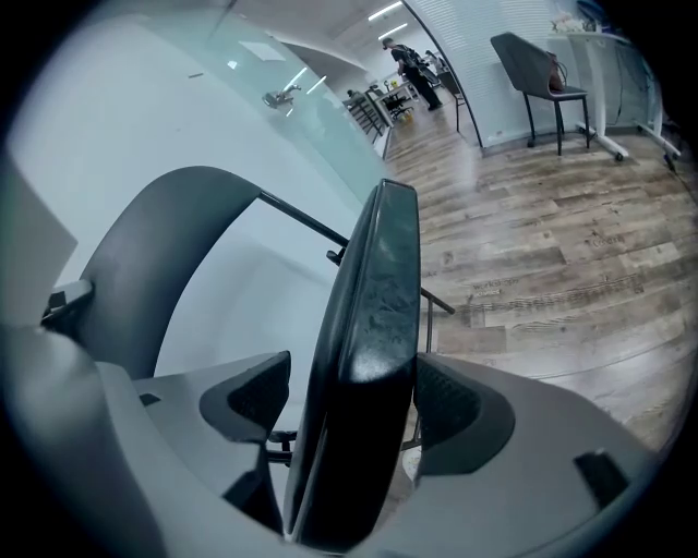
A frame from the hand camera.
Q1. The surface at <223, 354> and the surface at <417, 167>: which of them is farther from the lens?
A1. surface at <417, 167>

Q2. distance from camera to the surface at <290, 403>? (Unit: cm)
A2. 49.1

Q3. Quick sanity check: the surface at <248, 325> more than 100 centimetres out from the camera? Answer yes or no.
A3. no

